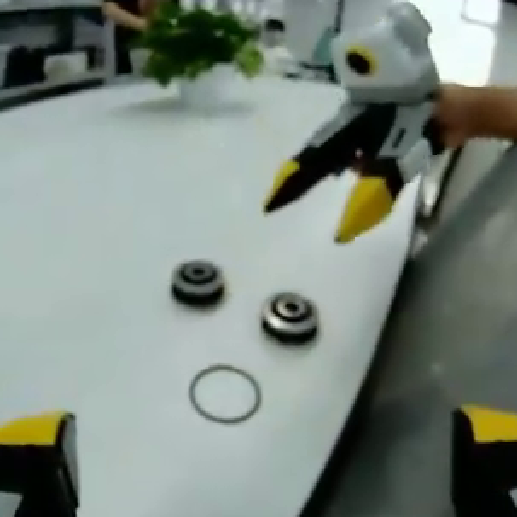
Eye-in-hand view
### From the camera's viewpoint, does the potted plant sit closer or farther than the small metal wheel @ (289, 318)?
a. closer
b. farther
b. farther

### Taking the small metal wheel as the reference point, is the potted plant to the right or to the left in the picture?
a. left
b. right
a. left

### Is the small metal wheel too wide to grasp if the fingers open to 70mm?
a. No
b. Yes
a. No

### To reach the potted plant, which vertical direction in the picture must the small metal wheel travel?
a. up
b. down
a. up

